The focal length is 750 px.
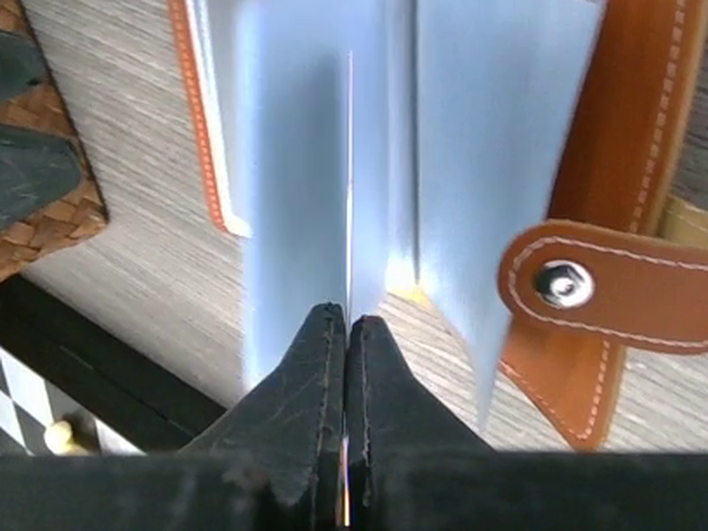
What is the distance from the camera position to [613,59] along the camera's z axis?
5.17 inches

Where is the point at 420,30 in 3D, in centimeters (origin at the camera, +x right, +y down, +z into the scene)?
(1.5, -5.2, 16.4)

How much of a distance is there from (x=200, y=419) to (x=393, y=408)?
240 mm

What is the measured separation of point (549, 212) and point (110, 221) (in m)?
0.21

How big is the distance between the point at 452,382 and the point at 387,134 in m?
0.09

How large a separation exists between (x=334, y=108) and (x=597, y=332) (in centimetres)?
6.7

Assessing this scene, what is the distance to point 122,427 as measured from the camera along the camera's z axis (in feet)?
1.02

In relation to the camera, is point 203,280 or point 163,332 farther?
point 163,332

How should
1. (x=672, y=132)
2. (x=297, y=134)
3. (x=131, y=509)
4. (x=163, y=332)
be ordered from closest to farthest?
(x=131, y=509), (x=672, y=132), (x=297, y=134), (x=163, y=332)

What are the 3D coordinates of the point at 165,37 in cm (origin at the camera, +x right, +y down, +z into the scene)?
(-6.0, -7.3, 23.7)

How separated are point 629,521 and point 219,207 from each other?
22.3 cm

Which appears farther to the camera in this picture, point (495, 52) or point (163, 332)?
point (163, 332)

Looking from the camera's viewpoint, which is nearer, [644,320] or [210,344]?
[644,320]

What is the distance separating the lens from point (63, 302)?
0.37 m

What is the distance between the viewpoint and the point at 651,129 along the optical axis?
0.13 metres

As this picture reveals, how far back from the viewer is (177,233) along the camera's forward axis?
0.28 m

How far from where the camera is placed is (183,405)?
32.2 centimetres

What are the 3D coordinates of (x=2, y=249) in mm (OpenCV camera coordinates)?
(-128, -6, 274)

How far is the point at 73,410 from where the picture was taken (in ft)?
1.07

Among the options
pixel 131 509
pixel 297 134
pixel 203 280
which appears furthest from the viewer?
pixel 203 280

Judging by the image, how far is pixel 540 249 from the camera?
0.425 ft

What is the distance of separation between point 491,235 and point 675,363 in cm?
6.0

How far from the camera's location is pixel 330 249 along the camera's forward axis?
16.3 cm
